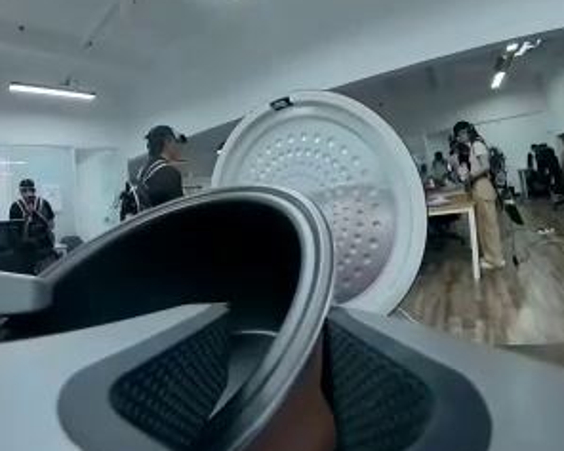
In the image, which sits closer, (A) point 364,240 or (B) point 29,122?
(A) point 364,240

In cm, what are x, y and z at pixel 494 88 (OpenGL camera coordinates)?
(413.0, 244.4, -437.9)

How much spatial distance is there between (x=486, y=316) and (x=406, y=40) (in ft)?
8.115

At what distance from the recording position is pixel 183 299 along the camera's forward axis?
194 mm

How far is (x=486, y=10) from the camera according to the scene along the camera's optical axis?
1.796 m

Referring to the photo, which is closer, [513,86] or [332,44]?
[332,44]

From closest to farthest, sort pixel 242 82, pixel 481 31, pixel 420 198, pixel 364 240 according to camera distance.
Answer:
1. pixel 420 198
2. pixel 364 240
3. pixel 481 31
4. pixel 242 82

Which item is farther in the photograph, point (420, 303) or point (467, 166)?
point (467, 166)

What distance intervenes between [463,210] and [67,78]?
594.8 centimetres

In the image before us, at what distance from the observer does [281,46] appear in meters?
2.965

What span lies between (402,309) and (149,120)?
484.3 centimetres

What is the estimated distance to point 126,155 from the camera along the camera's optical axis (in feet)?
17.294

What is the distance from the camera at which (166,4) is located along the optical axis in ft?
9.099

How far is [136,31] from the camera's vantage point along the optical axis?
320.8 cm

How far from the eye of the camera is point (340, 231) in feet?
0.957

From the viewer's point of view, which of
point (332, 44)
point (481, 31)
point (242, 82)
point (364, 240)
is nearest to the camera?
point (364, 240)

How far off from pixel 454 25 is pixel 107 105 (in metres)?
5.704

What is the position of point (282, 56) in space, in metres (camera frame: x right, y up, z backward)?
(0.019, 1.976, -2.989)

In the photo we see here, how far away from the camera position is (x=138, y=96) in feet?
15.507

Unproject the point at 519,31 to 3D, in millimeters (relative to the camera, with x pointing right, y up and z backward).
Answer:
(2092, 1560, -1704)

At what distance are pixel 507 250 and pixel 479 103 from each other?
3.332 m

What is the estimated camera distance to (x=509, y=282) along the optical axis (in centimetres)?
222.6

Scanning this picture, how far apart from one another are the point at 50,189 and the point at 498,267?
6504 mm
